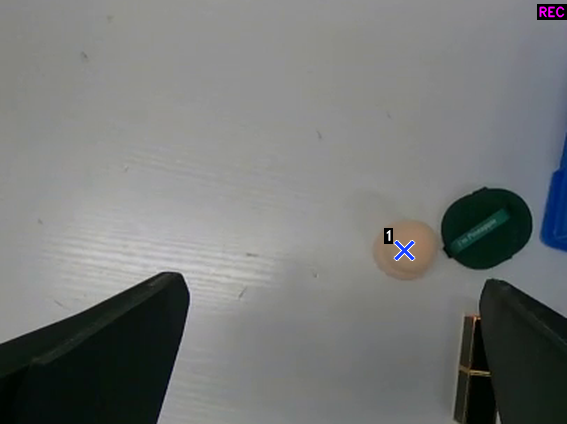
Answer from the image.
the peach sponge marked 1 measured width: 0.045 m
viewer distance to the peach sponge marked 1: 0.368 m
